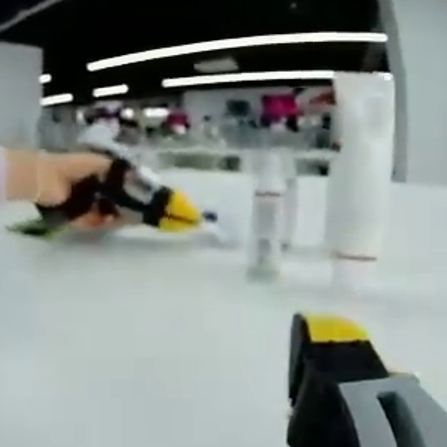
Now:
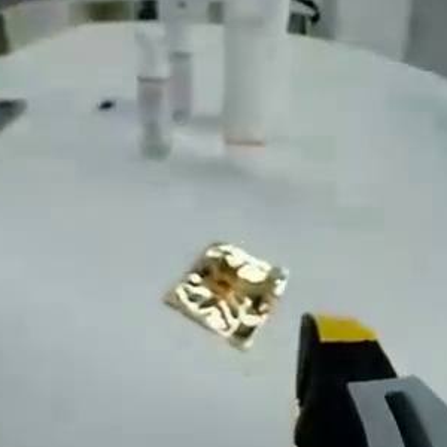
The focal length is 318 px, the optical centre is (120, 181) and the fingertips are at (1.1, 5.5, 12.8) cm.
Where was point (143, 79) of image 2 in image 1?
[260, 194]
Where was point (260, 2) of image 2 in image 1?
[370, 104]
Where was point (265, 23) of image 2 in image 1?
[377, 126]
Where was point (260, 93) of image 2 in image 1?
[374, 200]
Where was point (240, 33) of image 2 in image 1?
[356, 137]
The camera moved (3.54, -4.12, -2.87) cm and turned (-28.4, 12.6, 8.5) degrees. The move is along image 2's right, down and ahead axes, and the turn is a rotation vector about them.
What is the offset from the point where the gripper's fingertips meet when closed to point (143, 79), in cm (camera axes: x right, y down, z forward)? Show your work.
Match in image 1: (260, 194)
Lens distortion: large, but it has little effect on this depth
With the camera's turn undone = (260, 194) rotated by (28.4, -12.6, -8.5) degrees = (182, 13)
Disparity in y = 13 - 79 = -66 px
Pixels from centre = 13 - 181 = -168 px
Depth = (focal length · move down - pixels from centre · move ahead) / disparity = (318 · (-4.12) - (-168) · (-2.87)) / (-66) = (-1310.16 - 482.16) / (-66) = -1792.32 / (-66) = 27.2 cm
Right of the camera ≈ 2.1 cm
Down from the camera ≈ -9.0 cm
From the fingertips = (right, down, depth) - fingertips = (2.1, -9.0, 27.2) - (1.1, 5.5, 12.8) = (1.0, -14.5, 14.4) cm
Would closing now pinch that exact spot? no
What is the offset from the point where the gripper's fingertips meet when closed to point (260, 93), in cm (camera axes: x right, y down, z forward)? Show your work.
Match in image 1: (374, 200)
Lens distortion: too large to triangulate
Depth by eye ≈ 24.0 cm
Right of the camera ≈ 11.7 cm
Down from the camera ≈ -7.4 cm
From the fingertips = (right, down, depth) - fingertips = (11.7, -7.4, 24.0) - (1.1, 5.5, 12.8) = (10.6, -12.9, 11.2) cm
Would closing now pinch that exact spot? no
